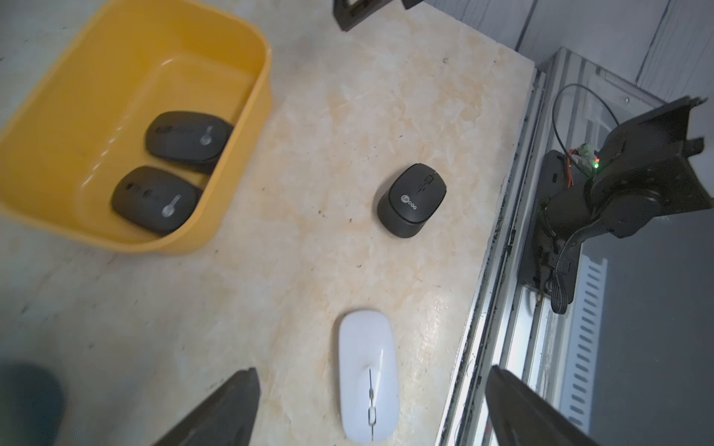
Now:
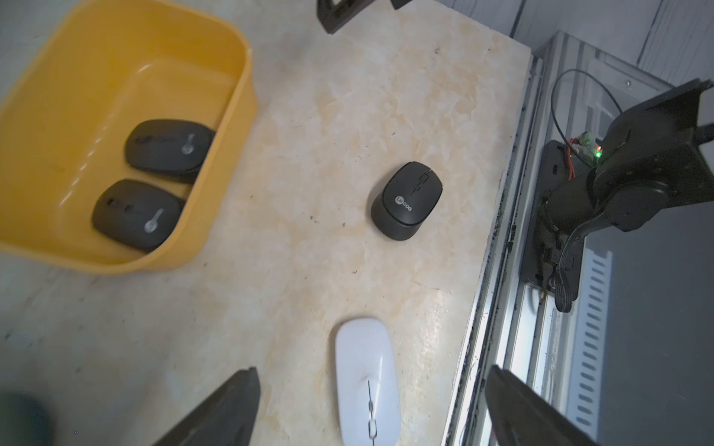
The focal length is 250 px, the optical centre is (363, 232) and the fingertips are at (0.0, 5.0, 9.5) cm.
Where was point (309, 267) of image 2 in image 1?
[316, 259]
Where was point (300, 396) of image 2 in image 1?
[303, 382]
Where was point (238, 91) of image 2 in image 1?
[257, 88]
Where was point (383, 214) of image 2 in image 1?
[389, 211]
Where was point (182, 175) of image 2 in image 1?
[200, 164]
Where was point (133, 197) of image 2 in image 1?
[152, 183]
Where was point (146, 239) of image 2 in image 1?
[163, 223]
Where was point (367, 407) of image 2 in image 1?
[368, 394]
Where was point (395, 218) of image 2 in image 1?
[401, 216]
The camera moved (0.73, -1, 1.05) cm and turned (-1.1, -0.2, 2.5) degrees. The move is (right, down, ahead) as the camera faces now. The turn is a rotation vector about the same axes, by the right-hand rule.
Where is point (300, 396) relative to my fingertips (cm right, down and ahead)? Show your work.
In image 1: (303, 382)
Lens distortion: small
Without the rotation = (303, 382) rotated by (1.1, 0.2, -2.5) degrees = (311, 378)
Shift in y = 378 - 396 = -18 px
Pixels from centre = 378 - 232 = 146 px
Depth = (focal length · move down - pixels from centre · move ahead) / shift = (250 · (-1) - 146 · 1.05) / (-18) = (-250 - 153.3) / (-18) = -403.3 / (-18) = 22.4 cm
Right of the camera ≈ -5.6 cm
Down from the camera ≈ 13.7 cm
Offset = (right, down, depth) - fingertips = (-5.6, 13.7, 22.4) - (0.0, 5.0, 9.5) = (-5.6, 8.7, 12.9) cm
Between the fingers? no
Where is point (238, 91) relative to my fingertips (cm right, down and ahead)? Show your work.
In image 1: (257, 88)
Lens distortion: small
Without the rotation = (257, 88) rotated by (1.1, 0.2, -2.5) degrees = (251, 87)
Shift in x = 251 - 238 = 13 px
Pixels from centre = 251 - 363 = -112 px
Depth = (focal length · move right - pixels from centre · move ahead) / shift = (250 · 0.73 - (-112) · 1.05) / 13 = (182.5 - (-117.6)) / 13 = 300.1 / 13 = 23.1 cm
Right of the camera ≈ -11.6 cm
Down from the camera ≈ -12.3 cm
Offset = (right, down, depth) - fingertips = (-11.6, -12.3, 23.1) - (0.0, 5.0, 9.5) = (-11.6, -17.3, 13.6) cm
Between the fingers? no
